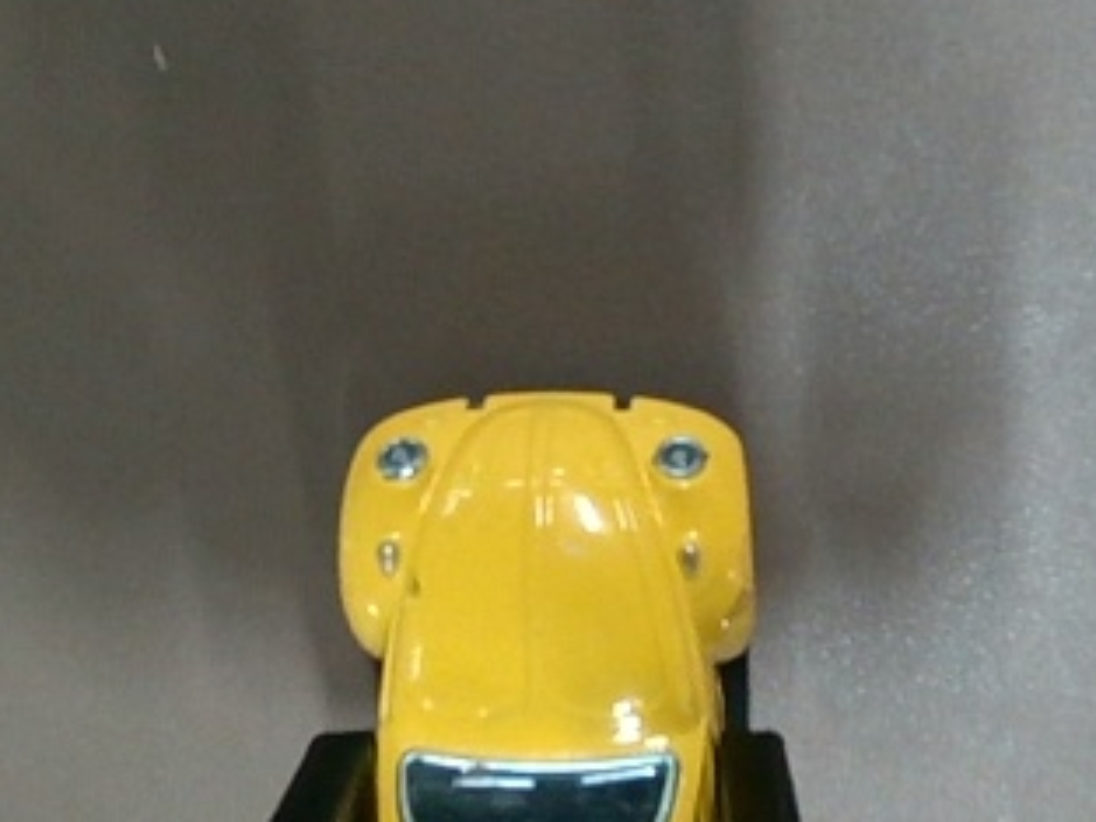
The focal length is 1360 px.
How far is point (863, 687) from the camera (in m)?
0.168
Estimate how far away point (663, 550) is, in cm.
13.4
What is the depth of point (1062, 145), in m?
0.153
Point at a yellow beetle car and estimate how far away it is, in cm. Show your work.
Pixel: (548, 543)
Edge pixels: (379, 764), (712, 764)
Apparent span = 712 - 379 = 333 px
Real span ~ 3.2 cm
Depth = focal length * real span / apparent span = 1360 * 3.2 / 333 = 13.1 cm
